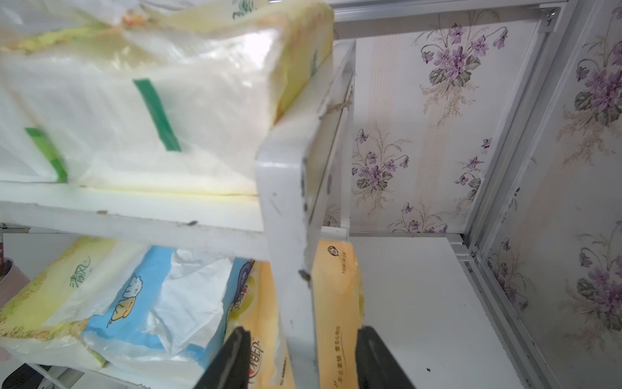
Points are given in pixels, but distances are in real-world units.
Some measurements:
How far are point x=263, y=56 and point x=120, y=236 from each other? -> 79 mm
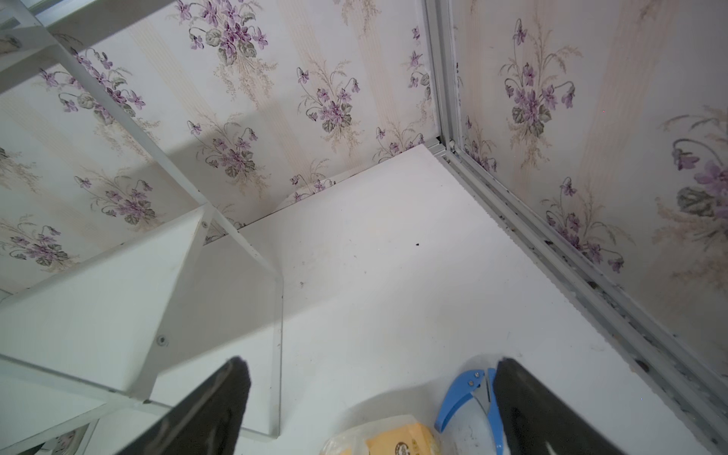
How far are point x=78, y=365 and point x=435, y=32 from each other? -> 612 mm
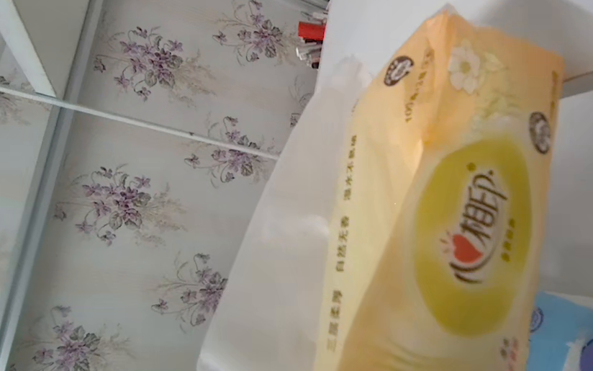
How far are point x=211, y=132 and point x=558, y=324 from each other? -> 739 mm
